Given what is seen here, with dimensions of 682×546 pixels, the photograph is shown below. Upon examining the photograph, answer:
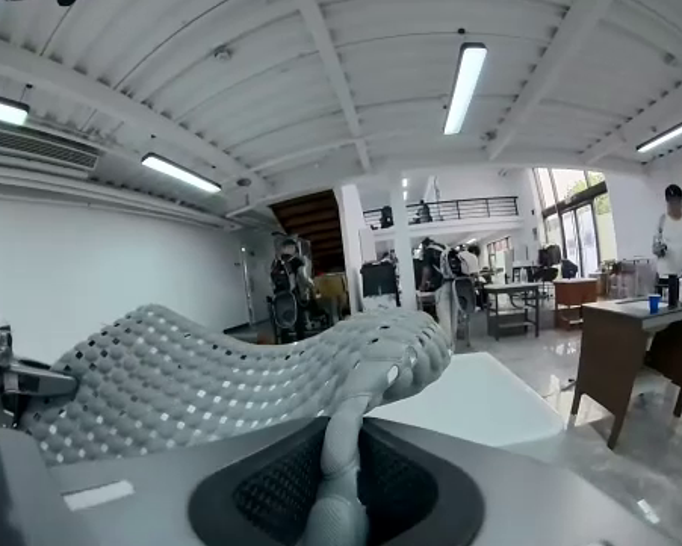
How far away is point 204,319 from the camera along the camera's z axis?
11.894 ft

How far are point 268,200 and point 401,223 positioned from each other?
213.7 cm

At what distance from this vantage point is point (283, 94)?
71.70 inches

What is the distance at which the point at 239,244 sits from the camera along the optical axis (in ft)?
15.706

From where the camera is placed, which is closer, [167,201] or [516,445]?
[516,445]

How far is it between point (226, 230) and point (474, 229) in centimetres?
540.6

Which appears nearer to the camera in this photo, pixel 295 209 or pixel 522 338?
pixel 522 338

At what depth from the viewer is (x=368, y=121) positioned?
2.382 metres

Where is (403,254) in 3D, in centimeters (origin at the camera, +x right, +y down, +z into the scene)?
(87.6, -26.5, 318.2)

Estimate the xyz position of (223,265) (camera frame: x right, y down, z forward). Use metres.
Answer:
(-2.320, -0.182, 4.239)

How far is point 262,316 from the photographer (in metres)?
4.896

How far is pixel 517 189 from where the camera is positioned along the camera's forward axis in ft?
15.501

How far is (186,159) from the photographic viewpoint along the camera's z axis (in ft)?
7.812

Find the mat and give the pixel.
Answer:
(223, 363)

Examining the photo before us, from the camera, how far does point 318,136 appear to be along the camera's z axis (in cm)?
258.9

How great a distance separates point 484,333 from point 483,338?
7.95 inches

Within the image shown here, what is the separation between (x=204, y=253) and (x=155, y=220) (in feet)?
3.560
